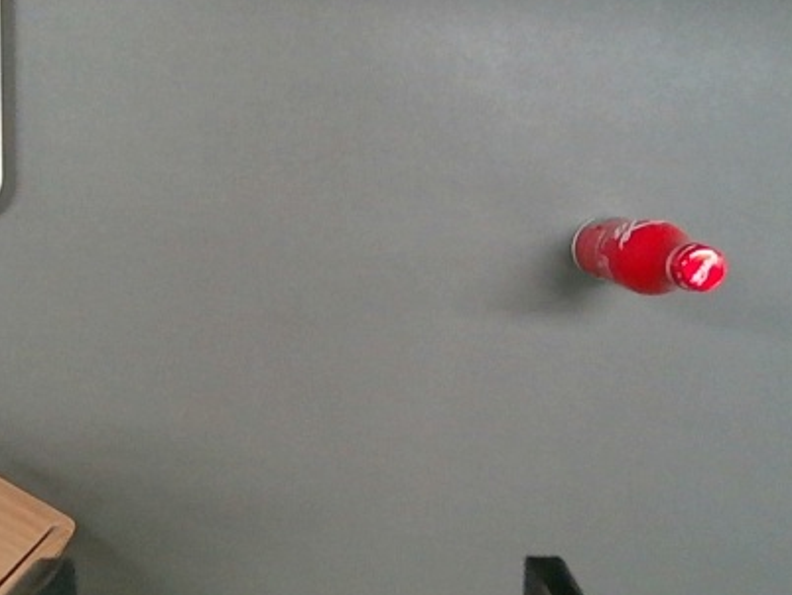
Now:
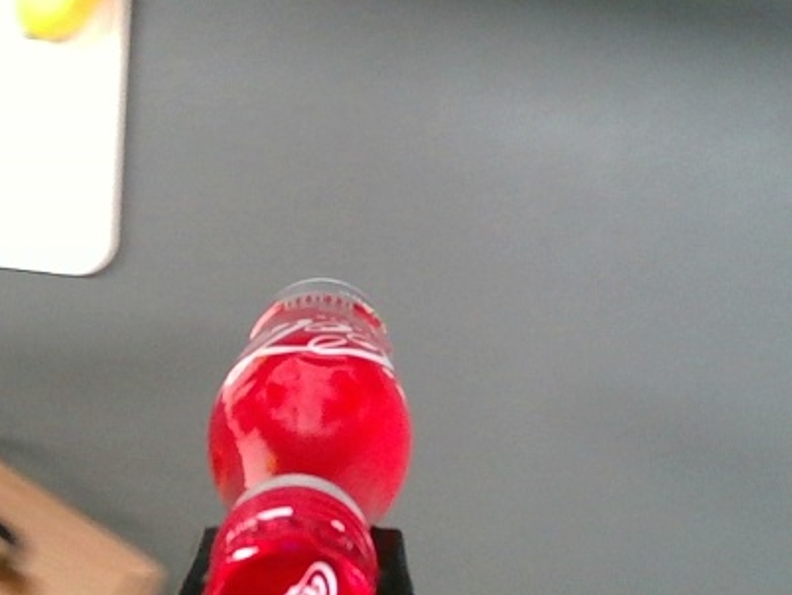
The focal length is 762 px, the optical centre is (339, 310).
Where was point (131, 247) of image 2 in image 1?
[22, 187]
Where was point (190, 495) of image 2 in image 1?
[108, 447]
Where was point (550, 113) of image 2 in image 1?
[435, 18]
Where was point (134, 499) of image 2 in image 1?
[44, 449]
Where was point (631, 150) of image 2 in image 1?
[520, 51]
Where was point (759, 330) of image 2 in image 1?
hidden
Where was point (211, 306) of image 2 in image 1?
[108, 240]
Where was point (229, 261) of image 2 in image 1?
[122, 192]
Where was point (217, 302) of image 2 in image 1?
[114, 235]
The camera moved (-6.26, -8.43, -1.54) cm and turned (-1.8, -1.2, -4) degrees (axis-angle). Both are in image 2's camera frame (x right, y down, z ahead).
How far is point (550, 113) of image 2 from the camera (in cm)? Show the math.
Match in image 1: (435, 18)
Lens distortion: small
With the camera's turn undone = (435, 18) rotated by (1.8, 1.2, 4) degrees = (474, -3)
Disparity in y = -3 − 113 = -116 px
Pixels from centre = -3 − 310 = -313 px
Depth = (focal length × move down − pixels from centre × move ahead) / disparity = (762 × (-8.43) − (-313) × (-1.54)) / (-116) = (-6423.66 − 482.02) / (-116) = -6905.68 / (-116) = 59.5 cm
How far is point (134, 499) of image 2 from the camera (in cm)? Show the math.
Match in image 1: (44, 449)
Lens distortion: small
With the camera's turn undone = (44, 449) rotated by (1.8, 1.2, 4) degrees = (56, 403)
Disparity in y = 403 − 499 = -96 px
Pixels from centre = 403 − 310 = 93 px
Depth = (focal length × move down − pixels from centre × move ahead) / disparity = (762 × (-8.43) − 93 × (-1.54)) / (-96) = (-6423.66 − (-143.22)) / (-96) = -6280.44 / (-96) = 65.4 cm
